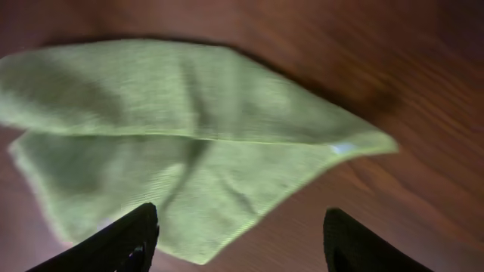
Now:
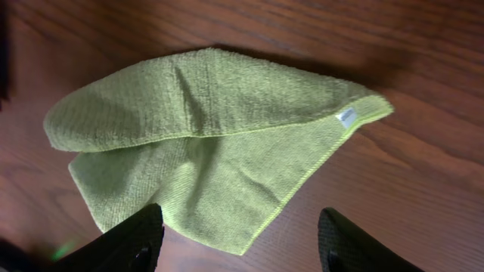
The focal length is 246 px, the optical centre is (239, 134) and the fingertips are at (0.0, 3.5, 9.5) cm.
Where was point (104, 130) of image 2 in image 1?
[78, 109]
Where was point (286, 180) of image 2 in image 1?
[268, 193]
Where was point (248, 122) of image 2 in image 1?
[255, 133]
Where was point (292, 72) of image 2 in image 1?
[303, 92]
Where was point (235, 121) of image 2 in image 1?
[241, 129]
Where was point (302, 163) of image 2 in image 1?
[287, 179]
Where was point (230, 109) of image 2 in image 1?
[238, 116]
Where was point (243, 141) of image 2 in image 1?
[234, 149]
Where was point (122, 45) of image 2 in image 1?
[113, 15]
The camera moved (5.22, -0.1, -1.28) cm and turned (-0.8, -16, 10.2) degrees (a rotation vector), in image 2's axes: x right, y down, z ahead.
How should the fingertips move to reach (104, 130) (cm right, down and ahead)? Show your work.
Same point in image 1: (78, 109)
Lens distortion: small
Without the rotation = (78, 109) rotated by (0.8, 16, -10.2) degrees = (161, 129)
Shift in x = 161 - 104 = 57 px
Pixels from centre = 161 - 239 = -78 px
Depth = (focal length * move right - pixels from centre * move ahead) / shift = (246 * 5.22 - (-78) * (-1.28)) / 57 = (1284.12 - 99.84) / 57 = 1184.28 / 57 = 20.8 cm
Right of the camera ~ -11.6 cm
Down from the camera ~ -0.4 cm
From the fingertips = (right, down, depth) - fingertips = (-11.6, -0.4, 20.8) - (0.0, 3.5, 9.5) = (-11.6, -3.9, 11.3) cm
Between the fingers? no
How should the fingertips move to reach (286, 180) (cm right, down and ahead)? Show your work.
Same point in image 1: (268, 193)
Lens distortion: small
Without the rotation = (268, 193) rotated by (0.8, 16, -10.2) degrees = (352, 181)
Shift in x = 352 - 286 = 66 px
Pixels from centre = 352 - 239 = 113 px
Depth = (focal length * move right - pixels from centre * move ahead) / shift = (246 * 5.22 - 113 * (-1.28)) / 66 = (1284.12 - (-144.64)) / 66 = 1428.76 / 66 = 21.6 cm
Right of the camera = (x - centre x) * depth / focal length = (286 - 239) * 21.6 / 246 = 4.1 cm
Down from the camera = (y - centre y) * depth / focal length = (180 - 134) * 21.6 / 246 = 4.0 cm
From the fingertips = (right, down, depth) - fingertips = (4.1, 4.0, 21.6) - (0.0, 3.5, 9.5) = (4.1, 0.5, 12.1) cm
Between the fingers? no
